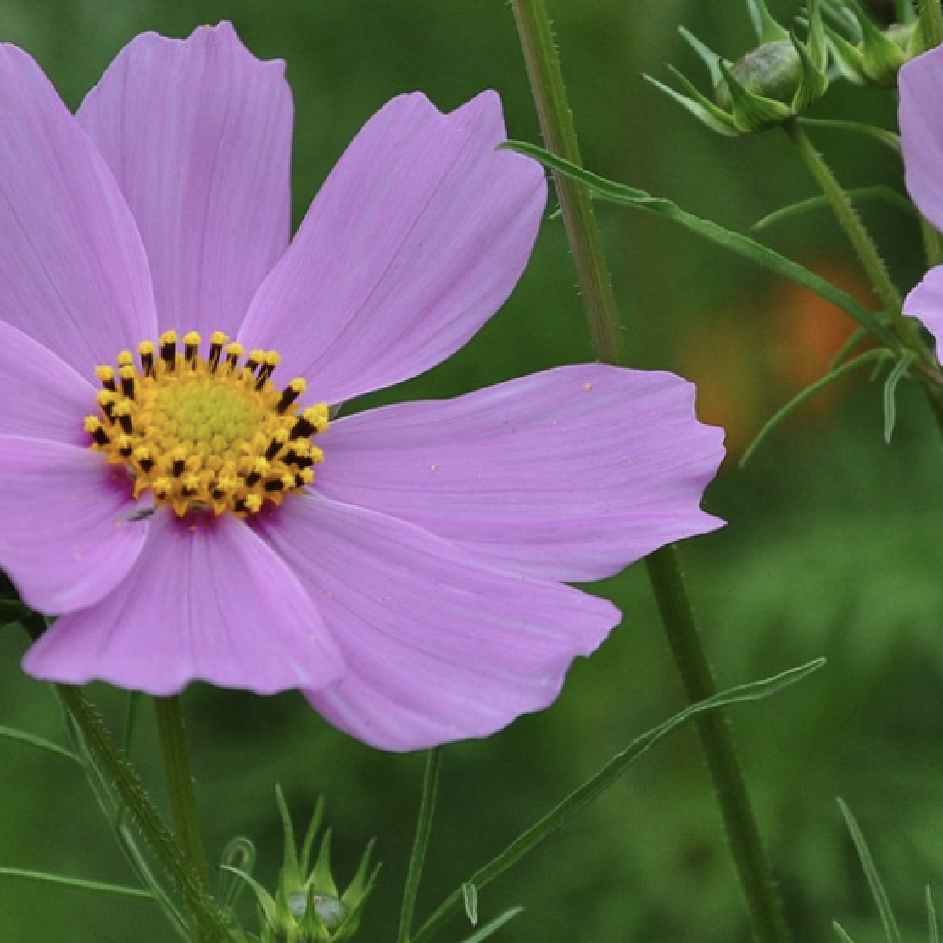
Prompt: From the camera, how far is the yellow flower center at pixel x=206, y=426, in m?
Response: Roughly 0.239 metres.

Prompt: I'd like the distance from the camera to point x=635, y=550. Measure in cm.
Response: Roughly 22.6 centimetres.

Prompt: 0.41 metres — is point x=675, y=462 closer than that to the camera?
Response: Yes.

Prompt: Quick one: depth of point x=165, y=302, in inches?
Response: Roughly 9.6 inches.

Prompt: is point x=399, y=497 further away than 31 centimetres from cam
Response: No.

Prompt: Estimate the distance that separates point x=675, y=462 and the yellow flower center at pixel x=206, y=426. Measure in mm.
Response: Roughly 35 millimetres.

